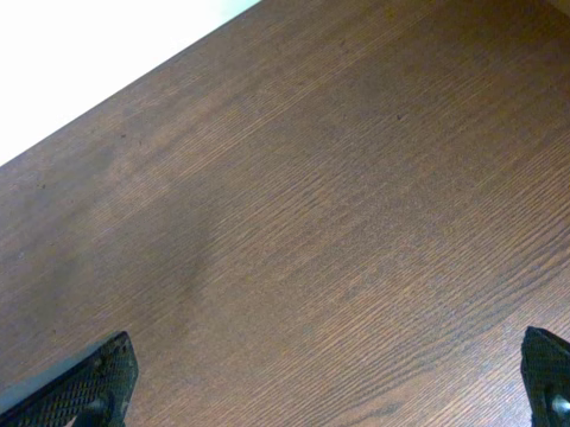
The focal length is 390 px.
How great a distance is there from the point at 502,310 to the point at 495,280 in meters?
0.024

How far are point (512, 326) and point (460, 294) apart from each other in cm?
4.5

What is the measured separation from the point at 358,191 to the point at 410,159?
2.28 inches

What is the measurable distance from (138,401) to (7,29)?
332 mm

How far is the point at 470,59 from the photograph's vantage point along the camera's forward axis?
0.373 meters

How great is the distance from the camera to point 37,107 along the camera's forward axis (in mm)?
412

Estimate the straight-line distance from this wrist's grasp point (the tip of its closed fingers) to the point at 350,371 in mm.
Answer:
225

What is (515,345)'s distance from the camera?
0.914 ft

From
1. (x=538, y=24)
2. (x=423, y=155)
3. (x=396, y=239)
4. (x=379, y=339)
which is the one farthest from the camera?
(x=538, y=24)

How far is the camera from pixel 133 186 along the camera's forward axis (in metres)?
0.394

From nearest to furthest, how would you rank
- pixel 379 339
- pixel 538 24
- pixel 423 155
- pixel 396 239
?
pixel 379 339, pixel 396 239, pixel 423 155, pixel 538 24

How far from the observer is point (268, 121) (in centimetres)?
39.1

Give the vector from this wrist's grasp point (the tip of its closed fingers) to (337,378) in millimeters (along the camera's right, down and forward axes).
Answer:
(33, 94, 202)

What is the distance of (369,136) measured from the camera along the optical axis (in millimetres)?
364

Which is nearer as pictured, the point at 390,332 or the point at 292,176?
the point at 390,332

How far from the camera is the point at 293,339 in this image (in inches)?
12.34

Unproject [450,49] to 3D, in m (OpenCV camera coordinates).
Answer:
(0.171, -0.170, 0.381)

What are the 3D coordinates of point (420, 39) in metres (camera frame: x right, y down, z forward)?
(0.143, -0.183, 0.392)

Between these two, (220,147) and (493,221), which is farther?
(220,147)

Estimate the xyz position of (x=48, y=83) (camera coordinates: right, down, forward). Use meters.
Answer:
(-0.232, -0.128, 0.398)

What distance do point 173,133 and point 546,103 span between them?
1.206 ft

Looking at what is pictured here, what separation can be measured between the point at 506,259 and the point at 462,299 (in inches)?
1.99

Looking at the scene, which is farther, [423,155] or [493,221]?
[423,155]

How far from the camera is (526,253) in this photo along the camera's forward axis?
0.982 ft

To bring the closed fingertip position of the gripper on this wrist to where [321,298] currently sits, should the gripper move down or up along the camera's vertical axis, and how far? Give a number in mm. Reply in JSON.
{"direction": "down", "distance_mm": 36}

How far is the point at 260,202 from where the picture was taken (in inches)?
14.25

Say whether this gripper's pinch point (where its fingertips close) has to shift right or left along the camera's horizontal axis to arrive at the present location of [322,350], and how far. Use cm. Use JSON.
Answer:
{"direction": "right", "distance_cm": 2.2}
